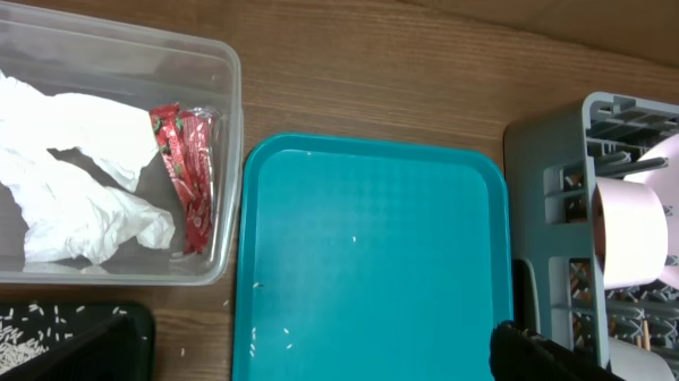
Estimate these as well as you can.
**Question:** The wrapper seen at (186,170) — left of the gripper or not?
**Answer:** Yes.

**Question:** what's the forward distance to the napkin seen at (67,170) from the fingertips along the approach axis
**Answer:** Around 22.0 centimeters forward.

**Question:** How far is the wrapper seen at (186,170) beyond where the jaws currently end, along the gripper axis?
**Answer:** Still 24.5 centimeters.

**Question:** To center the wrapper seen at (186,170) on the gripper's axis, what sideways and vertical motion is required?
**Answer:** Move 11.9 centimeters left and 4.8 centimeters down.

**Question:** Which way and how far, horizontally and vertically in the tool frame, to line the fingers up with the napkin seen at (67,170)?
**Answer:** Shift 21.2 centimeters left and 3.8 centimeters down.

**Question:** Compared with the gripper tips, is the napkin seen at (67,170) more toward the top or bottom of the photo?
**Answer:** The napkin seen at (67,170) is nearer the top of the photo than the gripper tips.

